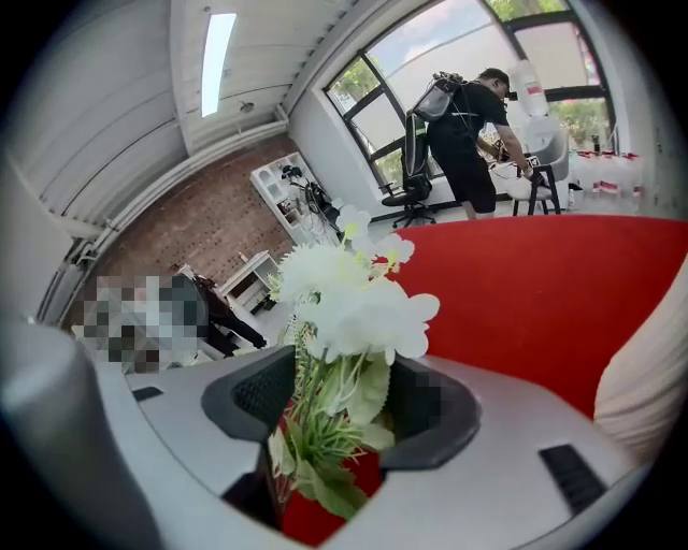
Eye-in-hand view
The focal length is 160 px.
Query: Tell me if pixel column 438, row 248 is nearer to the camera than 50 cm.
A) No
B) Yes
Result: B) Yes
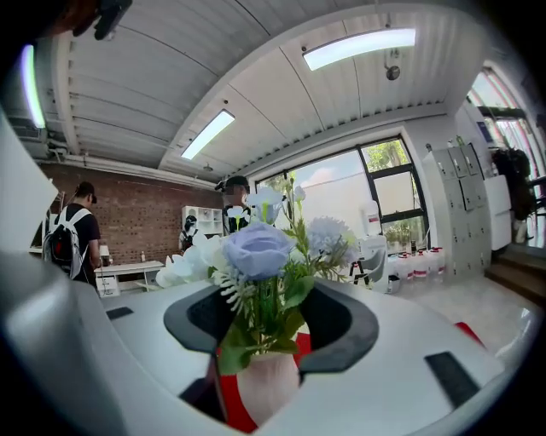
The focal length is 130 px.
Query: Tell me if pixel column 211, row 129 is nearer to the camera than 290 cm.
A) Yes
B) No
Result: A) Yes
